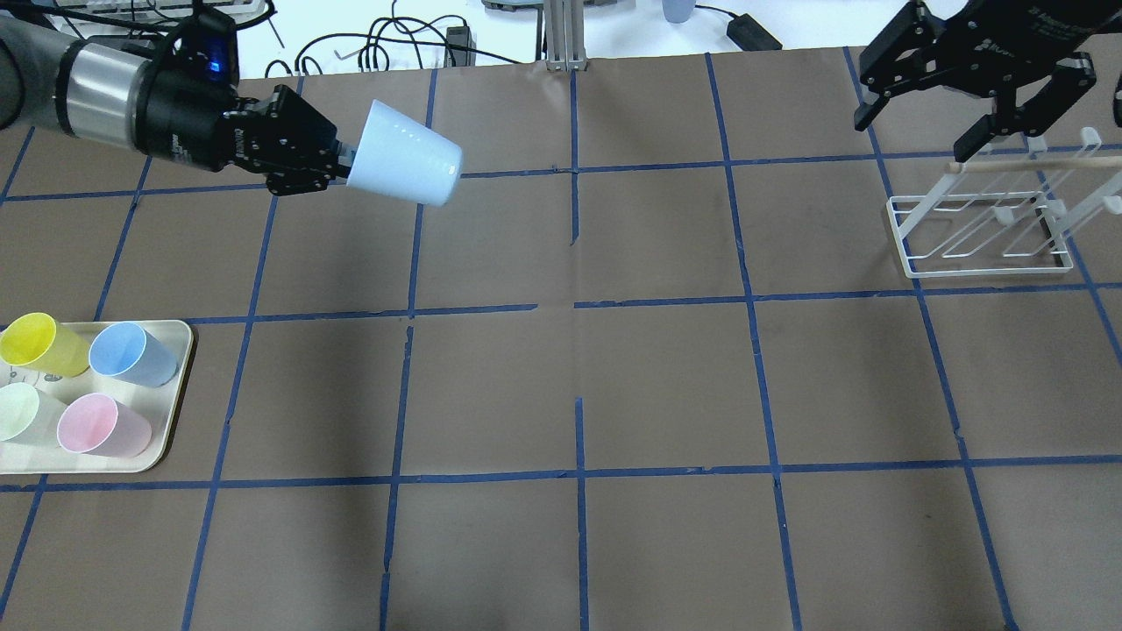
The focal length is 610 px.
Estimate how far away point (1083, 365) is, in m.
0.807
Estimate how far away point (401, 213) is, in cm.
96.3
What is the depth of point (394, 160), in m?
0.498
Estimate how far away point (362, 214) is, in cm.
97.3
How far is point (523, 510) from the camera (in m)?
0.771
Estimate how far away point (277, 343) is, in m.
0.881
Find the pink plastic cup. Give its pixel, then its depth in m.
(88, 422), 0.805 m
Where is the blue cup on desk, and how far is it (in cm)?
(674, 10), 118.7 cm
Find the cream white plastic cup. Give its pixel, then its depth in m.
(30, 414), 0.782 m
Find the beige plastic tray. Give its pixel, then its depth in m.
(91, 401), 0.796 m
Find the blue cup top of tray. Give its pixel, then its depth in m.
(121, 349), 0.846 m
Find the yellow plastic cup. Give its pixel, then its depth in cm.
(39, 341), 85.3 cm
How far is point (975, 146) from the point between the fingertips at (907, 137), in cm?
5.0
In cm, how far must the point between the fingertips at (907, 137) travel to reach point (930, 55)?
7.3
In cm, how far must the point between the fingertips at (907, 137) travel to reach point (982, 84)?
7.4
